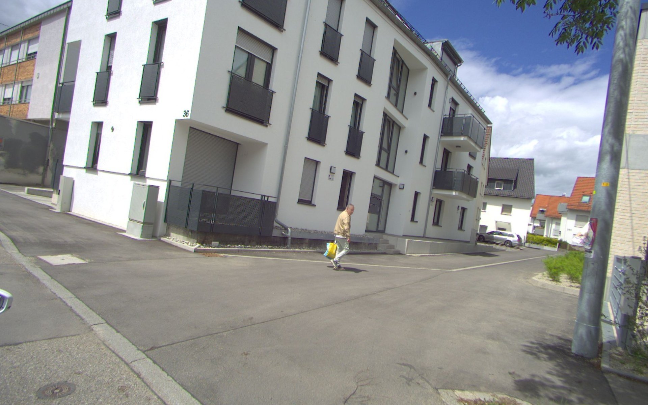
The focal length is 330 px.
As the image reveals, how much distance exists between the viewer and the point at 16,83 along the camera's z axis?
2291 cm

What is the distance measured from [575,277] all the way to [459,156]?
42.0 ft

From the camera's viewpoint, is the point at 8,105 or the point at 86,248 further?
the point at 8,105

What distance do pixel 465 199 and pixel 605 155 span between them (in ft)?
52.3

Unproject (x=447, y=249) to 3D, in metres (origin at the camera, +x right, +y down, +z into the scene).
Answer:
(6.45, 1.92, 17.69)

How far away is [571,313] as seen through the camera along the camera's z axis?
708cm

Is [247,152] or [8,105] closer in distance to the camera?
[247,152]

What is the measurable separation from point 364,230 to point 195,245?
7.86m

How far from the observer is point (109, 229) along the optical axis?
9.61m

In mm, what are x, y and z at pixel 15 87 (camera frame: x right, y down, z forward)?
(-21439, -8266, 22997)

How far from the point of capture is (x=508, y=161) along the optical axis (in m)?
46.0

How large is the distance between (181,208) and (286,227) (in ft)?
10.4

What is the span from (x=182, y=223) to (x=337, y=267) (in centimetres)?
422

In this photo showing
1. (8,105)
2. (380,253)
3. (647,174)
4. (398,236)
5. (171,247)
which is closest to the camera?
(171,247)

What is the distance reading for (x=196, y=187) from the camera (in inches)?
400

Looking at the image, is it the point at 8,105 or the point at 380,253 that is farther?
the point at 8,105

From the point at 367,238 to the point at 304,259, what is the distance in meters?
4.51

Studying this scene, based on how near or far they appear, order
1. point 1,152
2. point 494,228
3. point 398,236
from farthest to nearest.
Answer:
point 494,228 > point 1,152 > point 398,236

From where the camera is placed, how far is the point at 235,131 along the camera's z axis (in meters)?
9.70

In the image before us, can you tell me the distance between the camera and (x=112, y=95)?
11.0 meters

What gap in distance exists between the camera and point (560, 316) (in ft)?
21.8

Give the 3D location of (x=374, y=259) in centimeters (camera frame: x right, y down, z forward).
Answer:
(171, 162, 1173)

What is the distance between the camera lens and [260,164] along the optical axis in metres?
10.8
